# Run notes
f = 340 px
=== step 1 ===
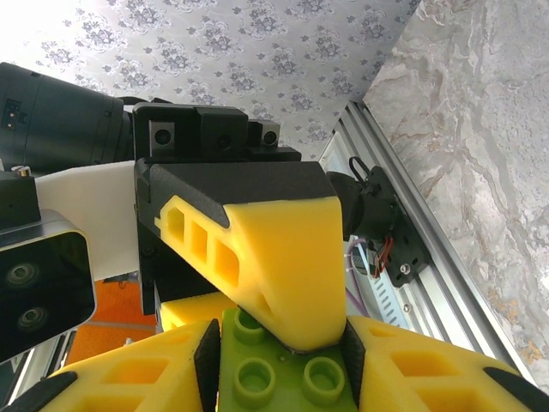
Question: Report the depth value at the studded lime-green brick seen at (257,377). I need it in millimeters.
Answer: 77 mm

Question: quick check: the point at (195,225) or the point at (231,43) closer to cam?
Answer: the point at (195,225)

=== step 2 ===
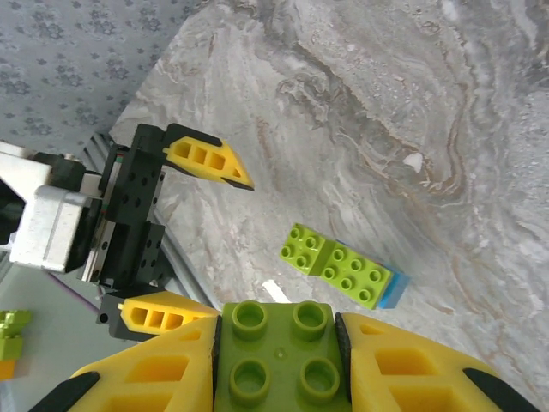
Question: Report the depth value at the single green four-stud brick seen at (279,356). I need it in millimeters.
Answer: 82 mm

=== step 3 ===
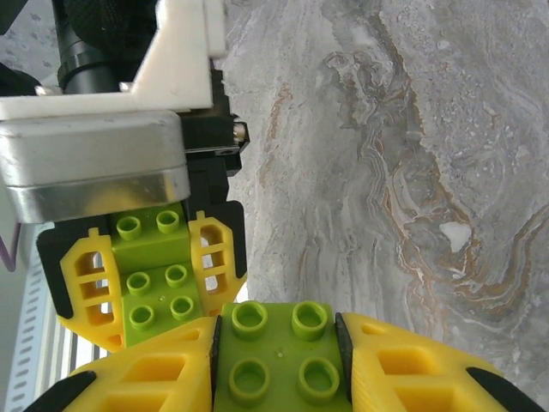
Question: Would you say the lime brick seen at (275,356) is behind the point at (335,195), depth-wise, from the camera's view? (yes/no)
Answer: no

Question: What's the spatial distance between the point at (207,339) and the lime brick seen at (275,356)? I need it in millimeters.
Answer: 18 mm

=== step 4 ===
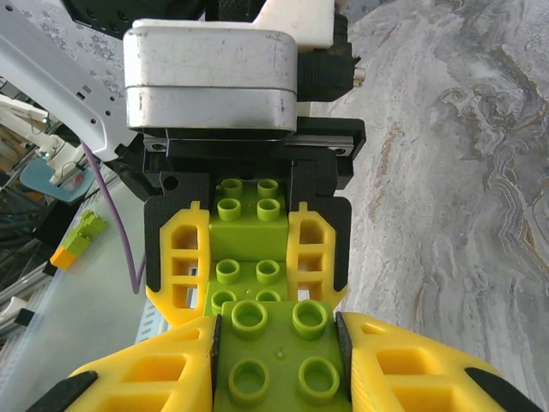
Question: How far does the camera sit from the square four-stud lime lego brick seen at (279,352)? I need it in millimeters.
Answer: 83 mm

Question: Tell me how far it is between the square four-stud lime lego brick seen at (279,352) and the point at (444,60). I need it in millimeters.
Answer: 394 mm

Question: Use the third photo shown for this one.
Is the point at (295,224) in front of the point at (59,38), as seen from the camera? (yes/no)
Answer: no

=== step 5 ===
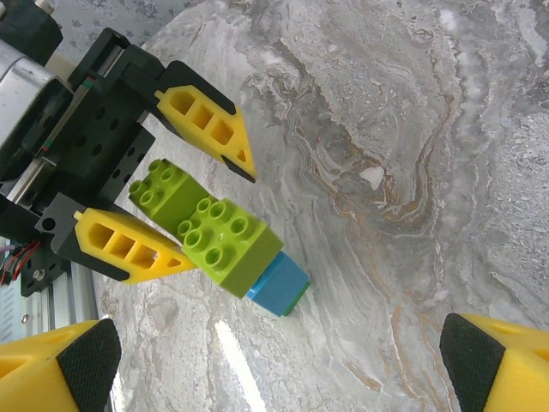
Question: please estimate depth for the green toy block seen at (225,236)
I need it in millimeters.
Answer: 150 mm

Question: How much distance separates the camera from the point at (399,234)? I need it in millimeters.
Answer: 242 mm

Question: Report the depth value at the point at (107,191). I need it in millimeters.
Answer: 203 mm

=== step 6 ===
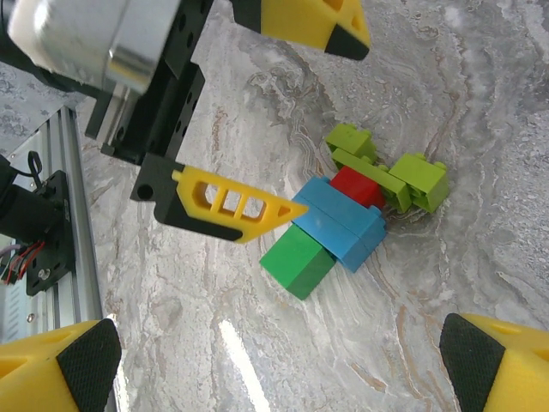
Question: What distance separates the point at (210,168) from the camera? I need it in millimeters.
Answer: 368 mm

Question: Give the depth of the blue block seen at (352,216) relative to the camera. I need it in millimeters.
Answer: 228 mm

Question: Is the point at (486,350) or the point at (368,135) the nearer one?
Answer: the point at (486,350)

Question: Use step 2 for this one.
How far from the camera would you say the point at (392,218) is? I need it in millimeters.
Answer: 353 mm

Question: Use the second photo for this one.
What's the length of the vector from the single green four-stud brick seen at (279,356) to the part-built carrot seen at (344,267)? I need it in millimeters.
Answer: 183 mm

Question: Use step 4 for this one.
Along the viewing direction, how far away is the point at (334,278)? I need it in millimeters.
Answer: 139 mm

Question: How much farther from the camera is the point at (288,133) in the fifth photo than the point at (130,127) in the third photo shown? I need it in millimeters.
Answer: 260 mm

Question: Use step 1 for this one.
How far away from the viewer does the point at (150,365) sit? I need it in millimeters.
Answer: 70 mm

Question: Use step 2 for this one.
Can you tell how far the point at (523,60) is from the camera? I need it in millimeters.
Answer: 322 mm

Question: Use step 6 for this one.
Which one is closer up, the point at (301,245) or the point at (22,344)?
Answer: the point at (22,344)

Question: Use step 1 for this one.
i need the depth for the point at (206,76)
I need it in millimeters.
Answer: 631 mm

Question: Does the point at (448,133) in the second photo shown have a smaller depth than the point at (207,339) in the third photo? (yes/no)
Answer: no

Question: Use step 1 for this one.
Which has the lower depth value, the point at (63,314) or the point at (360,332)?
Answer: the point at (360,332)

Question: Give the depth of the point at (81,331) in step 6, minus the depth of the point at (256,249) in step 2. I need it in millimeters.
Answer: -351 mm

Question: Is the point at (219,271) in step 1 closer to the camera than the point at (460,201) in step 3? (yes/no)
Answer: yes

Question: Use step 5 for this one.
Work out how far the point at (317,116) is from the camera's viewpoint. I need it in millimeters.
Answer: 332 mm

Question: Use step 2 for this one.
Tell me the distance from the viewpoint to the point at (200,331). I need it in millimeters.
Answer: 81 mm

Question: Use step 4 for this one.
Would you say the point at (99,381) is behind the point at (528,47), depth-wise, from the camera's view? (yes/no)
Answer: no

